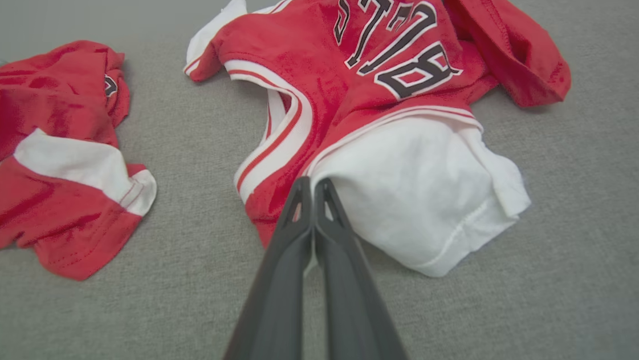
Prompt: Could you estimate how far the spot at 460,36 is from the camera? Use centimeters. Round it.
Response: Close to 20 centimetres.

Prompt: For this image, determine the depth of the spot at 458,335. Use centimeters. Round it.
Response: Its depth is about 14 centimetres.

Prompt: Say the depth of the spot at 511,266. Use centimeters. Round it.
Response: Its depth is about 15 centimetres.

